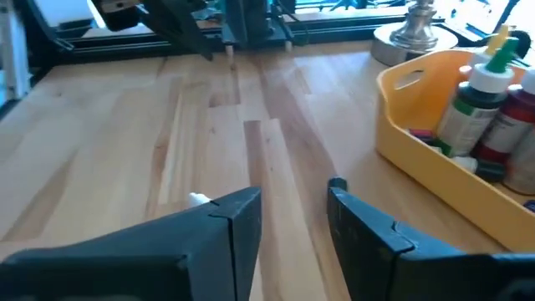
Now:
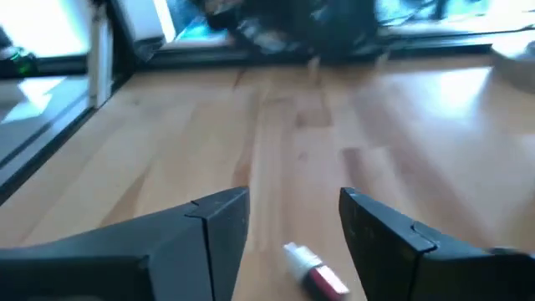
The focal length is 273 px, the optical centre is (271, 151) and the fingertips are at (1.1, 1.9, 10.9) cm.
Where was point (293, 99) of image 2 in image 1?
[209, 83]
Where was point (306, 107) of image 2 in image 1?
[219, 89]
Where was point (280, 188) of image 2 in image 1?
[192, 158]
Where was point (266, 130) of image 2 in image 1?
[183, 111]
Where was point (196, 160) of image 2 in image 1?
[119, 144]
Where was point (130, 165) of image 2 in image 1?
[54, 154]
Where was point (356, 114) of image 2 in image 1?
[261, 93]
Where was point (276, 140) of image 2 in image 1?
[191, 120]
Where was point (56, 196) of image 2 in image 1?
out of view
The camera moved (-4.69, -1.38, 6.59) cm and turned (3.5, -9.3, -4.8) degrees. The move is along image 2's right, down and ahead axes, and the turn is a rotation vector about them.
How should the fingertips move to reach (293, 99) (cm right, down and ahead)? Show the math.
Same point in image 1: (209, 83)
Lens distortion: small
Corrected for the turn = (209, 83) rotated by (-3.5, 9.3, 4.8) degrees = (260, 99)
Disparity in x = 260 - 293 = -33 px
Pixels from centre = 260 - 271 = -11 px
Depth = (focal length × move right - pixels from centre × move ahead) / disparity = (273 × (-4.69) - (-11) × 6.59) / (-33) = (-1280.37 - (-72.49)) / (-33) = -1207.88 / (-33) = 36.6 cm
Right of the camera = (x - centre x) × depth / focal length = (293 - 271) × 36.6 / 273 = 2.9 cm
Down from the camera = (y - centre y) × depth / focal length = (99 - 151) × 36.6 / 273 = -7.0 cm
Offset = (right, down, depth) - fingertips = (2.9, -7.0, 36.6) - (1.1, 1.9, 10.9) = (1.8, -8.9, 25.7) cm
Between the fingers? no
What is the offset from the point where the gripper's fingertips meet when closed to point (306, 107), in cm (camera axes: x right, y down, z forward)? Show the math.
Same point in image 1: (219, 89)
Lens distortion: small
Corrected for the turn = (219, 89) rotated by (-3.5, 9.3, 4.8) degrees = (269, 105)
Disparity in x = 269 - 306 = -37 px
Pixels from centre = 269 - 271 = -2 px
Depth = (focal length × move right - pixels from centre × move ahead) / disparity = (273 × (-4.69) - (-2) × 6.59) / (-37) = (-1280.37 - (-13.18)) / (-37) = -1267.19 / (-37) = 34.2 cm
Right of the camera = (x - centre x) × depth / focal length = (306 - 271) × 34.2 / 273 = 4.4 cm
Down from the camera = (y - centre y) × depth / focal length = (107 - 151) × 34.2 / 273 = -5.5 cm
Offset = (right, down, depth) - fingertips = (4.4, -5.5, 34.2) - (1.1, 1.9, 10.9) = (3.3, -7.4, 23.3) cm
Between the fingers? no
